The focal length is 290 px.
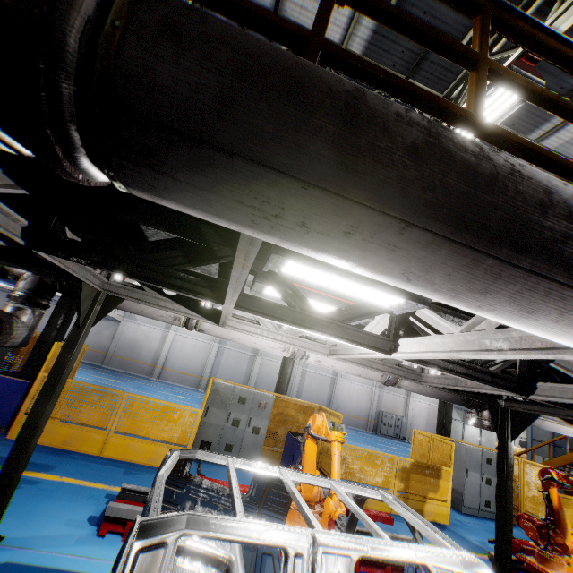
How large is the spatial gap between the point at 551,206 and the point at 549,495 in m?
9.03

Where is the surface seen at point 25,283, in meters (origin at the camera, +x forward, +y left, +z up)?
(4.45, 4.05, 0.05)

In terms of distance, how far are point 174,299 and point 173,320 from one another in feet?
1.27

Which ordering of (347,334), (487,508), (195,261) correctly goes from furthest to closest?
(487,508) > (347,334) > (195,261)

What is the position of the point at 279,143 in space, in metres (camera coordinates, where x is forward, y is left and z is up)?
(0.64, 0.02, 0.32)

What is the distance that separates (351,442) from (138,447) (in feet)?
50.2

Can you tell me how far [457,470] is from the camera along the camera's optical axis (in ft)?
35.2

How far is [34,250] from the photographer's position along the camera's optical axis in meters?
2.76

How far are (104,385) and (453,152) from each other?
19.1 meters

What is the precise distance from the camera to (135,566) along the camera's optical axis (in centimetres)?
169

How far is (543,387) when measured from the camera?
3.57 meters

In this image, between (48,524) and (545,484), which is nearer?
(48,524)

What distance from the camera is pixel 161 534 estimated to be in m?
1.80

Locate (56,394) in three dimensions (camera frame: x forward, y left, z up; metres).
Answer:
(4.07, 3.26, -1.53)

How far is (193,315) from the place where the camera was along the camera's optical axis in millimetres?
4836

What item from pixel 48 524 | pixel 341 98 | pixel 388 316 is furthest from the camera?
pixel 48 524

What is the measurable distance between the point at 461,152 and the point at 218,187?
611mm

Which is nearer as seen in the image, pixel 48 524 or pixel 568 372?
pixel 568 372

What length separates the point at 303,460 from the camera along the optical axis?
513cm

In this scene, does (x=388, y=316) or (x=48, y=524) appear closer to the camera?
(x=388, y=316)

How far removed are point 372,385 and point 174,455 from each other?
92.3 ft

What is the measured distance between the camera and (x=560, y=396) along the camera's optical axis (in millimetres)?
3379

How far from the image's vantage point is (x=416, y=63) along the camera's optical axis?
555 cm
